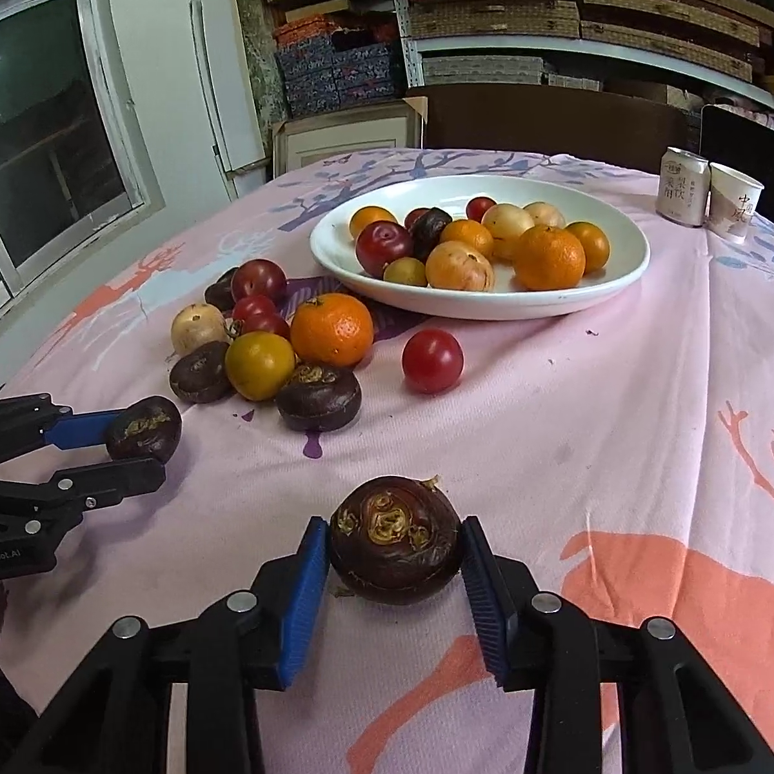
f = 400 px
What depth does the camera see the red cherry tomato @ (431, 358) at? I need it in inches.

About 7.1 inches.

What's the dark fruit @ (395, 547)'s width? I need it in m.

About 0.037 meters.

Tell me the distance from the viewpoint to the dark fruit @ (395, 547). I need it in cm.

About 10.6 centimeters.

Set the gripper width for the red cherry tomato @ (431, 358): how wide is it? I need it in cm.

About 2.9 centimeters.

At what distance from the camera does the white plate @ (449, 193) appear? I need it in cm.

About 34.4 centimeters.

